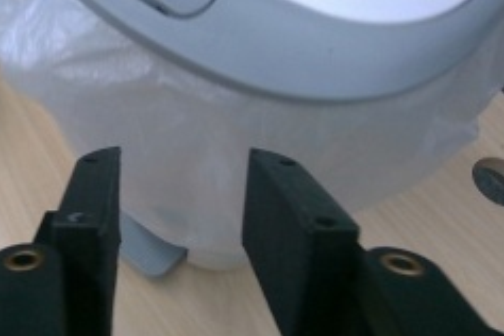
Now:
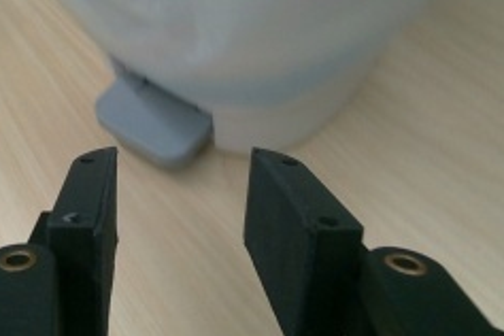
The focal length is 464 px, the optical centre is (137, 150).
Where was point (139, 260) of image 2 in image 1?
out of view
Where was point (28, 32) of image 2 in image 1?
[40, 128]
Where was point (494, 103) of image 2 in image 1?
[398, 241]
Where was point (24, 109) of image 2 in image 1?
[35, 202]
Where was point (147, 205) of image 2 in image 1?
[133, 300]
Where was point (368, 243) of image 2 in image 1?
out of view
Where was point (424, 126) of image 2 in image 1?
hidden
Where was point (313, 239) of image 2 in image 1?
on the gripper
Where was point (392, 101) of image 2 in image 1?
hidden
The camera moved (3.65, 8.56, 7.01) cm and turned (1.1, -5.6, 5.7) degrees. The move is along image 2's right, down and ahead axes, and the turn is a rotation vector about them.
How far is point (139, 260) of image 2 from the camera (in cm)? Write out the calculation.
Same point in image 1: out of view, so can't triangulate
Depth by eye ≈ 25.8 cm
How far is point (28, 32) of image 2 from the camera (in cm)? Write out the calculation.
Same point in image 1: (40, 128)
Lens distortion: small
Without the rotation = (40, 128) rotated by (-1.1, 5.6, -5.7) degrees = (85, 145)
Shift in y = 145 - 32 = 113 px
Pixels from centre = 145 - 150 = -5 px
Depth = (focal length · move down - pixels from centre · move ahead) / shift = (464 · 8.56 - (-5) · 7.01) / 113 = (3971.84 - (-35.05)) / 113 = 4006.89 / 113 = 35.5 cm
